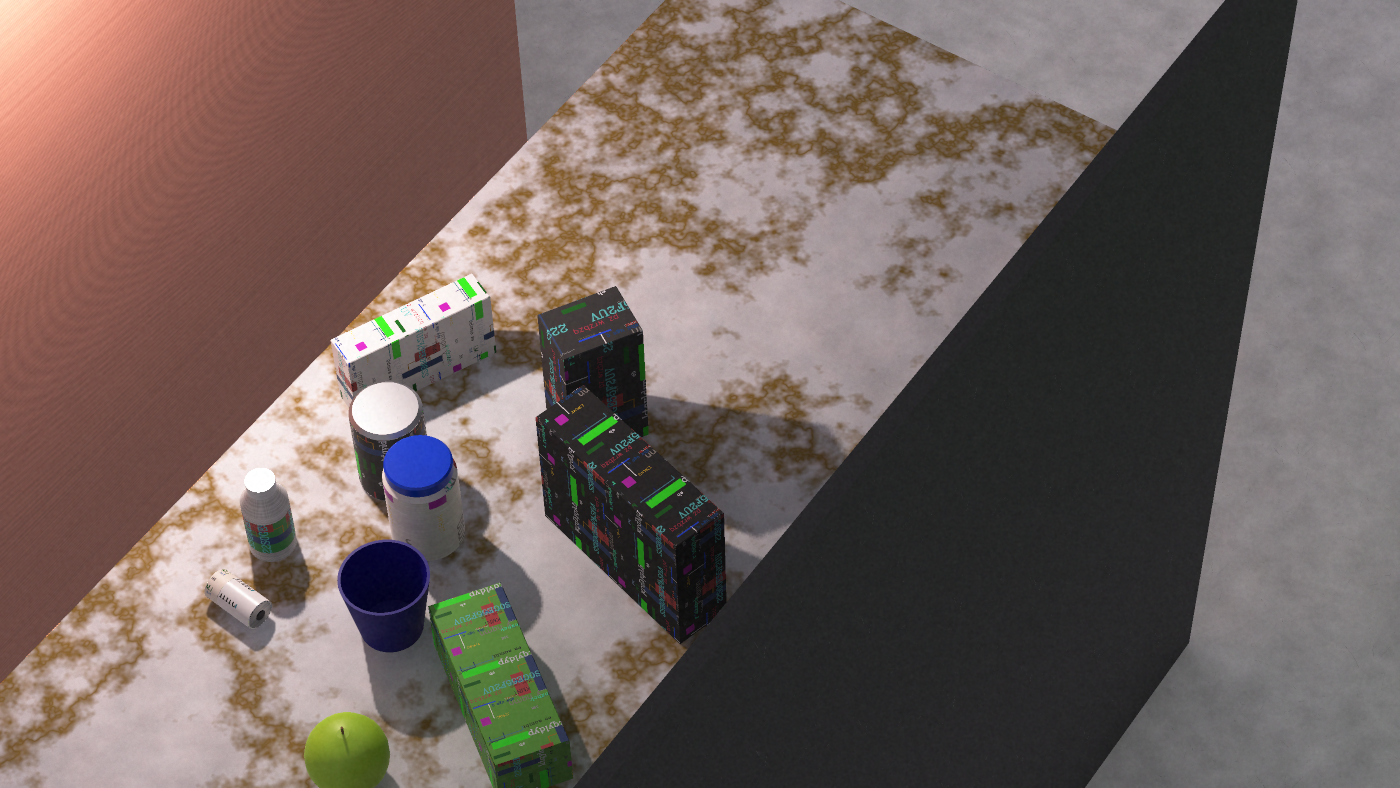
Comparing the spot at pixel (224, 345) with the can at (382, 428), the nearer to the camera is the can at (382, 428).
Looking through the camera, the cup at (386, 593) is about 3.2 meters away.
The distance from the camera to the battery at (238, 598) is 3.2 meters.
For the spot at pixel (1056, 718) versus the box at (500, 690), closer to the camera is the box at (500, 690).
